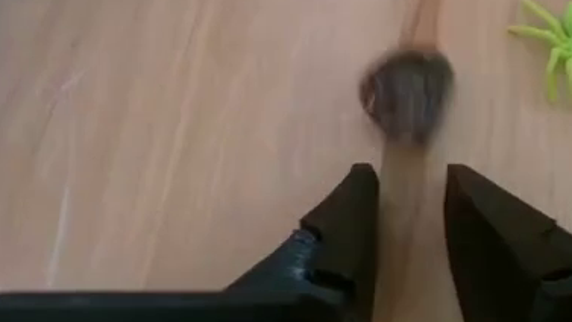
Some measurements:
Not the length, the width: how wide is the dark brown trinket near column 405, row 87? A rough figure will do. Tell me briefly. Looks like 20 mm.
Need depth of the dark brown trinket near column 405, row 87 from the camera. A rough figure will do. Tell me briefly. 112 mm from the camera.
